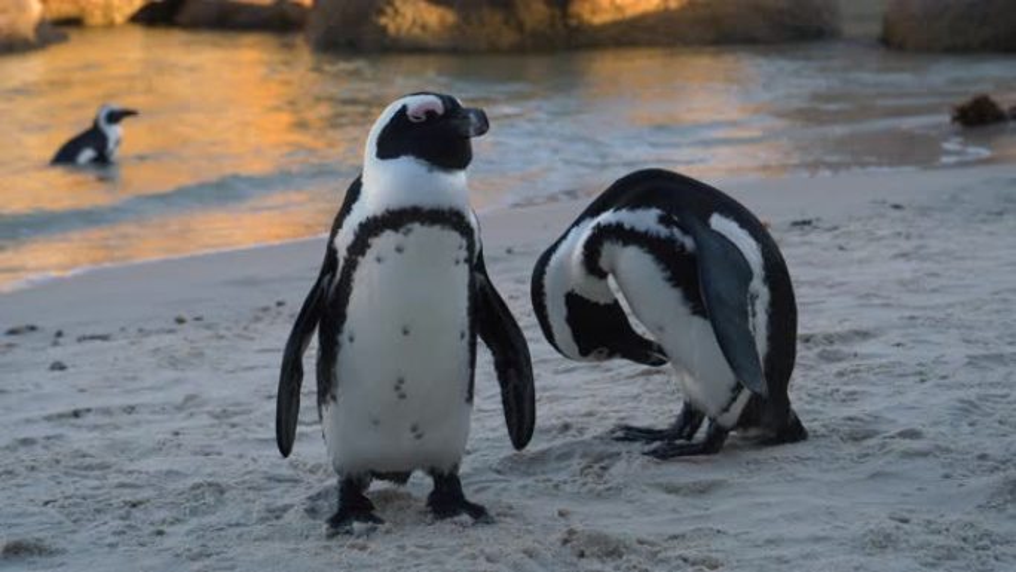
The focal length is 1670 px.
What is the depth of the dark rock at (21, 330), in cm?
642.6
